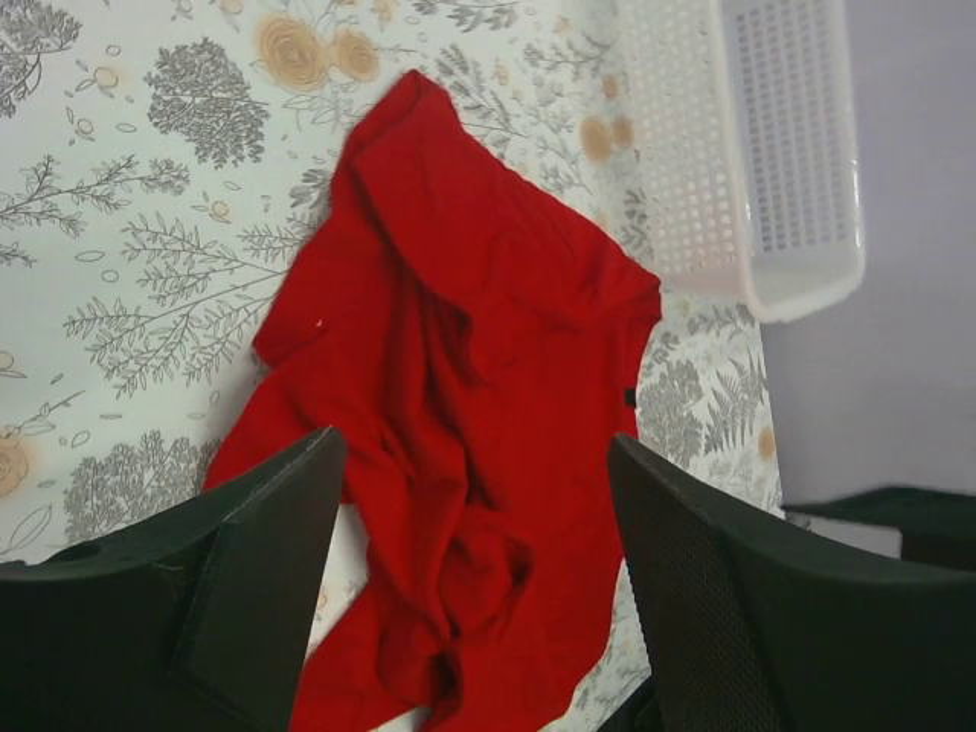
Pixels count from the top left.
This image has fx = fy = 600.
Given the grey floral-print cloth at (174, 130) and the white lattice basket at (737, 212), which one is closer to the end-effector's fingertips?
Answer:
grey floral-print cloth
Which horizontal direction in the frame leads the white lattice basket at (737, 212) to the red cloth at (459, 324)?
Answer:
left
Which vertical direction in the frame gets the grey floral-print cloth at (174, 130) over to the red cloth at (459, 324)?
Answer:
down
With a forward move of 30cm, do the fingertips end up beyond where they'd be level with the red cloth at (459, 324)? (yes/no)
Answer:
Yes
